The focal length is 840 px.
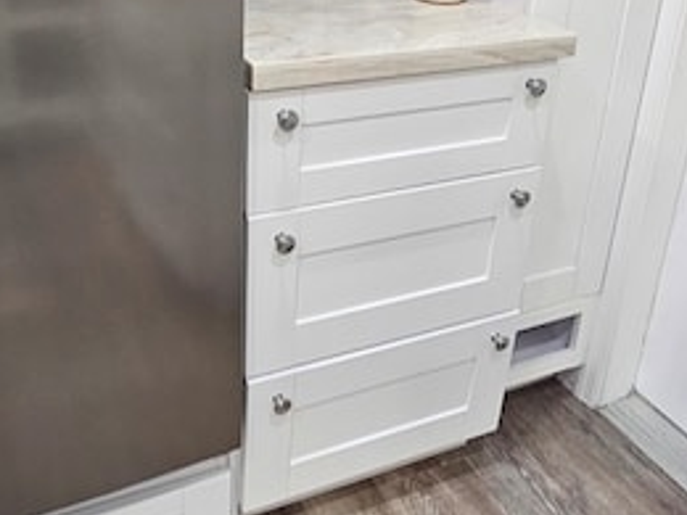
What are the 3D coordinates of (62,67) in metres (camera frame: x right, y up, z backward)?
(-0.33, 0.22, -0.95)

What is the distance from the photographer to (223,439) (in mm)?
1370

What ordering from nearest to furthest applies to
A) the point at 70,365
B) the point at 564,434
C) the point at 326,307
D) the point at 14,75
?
1. the point at 14,75
2. the point at 70,365
3. the point at 326,307
4. the point at 564,434

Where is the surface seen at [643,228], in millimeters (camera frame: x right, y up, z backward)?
(623, 68, -1781)

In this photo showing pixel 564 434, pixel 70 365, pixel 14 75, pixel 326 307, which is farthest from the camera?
pixel 564 434

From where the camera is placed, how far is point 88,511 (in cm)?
134

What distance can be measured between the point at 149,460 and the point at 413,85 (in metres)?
0.69

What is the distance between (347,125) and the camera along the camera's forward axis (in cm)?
121

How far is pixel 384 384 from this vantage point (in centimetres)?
153

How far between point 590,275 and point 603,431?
354mm

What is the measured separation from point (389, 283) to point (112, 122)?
1.91ft

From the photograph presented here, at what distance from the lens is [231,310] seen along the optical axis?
4.11 ft

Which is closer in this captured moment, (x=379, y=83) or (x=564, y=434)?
(x=379, y=83)

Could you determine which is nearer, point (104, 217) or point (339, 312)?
point (104, 217)

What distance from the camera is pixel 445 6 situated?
143 cm

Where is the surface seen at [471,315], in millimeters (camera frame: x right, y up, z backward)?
(229, -97, -1551)

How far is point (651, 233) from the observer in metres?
1.80

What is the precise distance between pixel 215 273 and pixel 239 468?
0.42m

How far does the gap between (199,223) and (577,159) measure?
83cm

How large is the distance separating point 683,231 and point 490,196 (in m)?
0.59

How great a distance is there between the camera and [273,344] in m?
1.35

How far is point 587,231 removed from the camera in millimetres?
1739
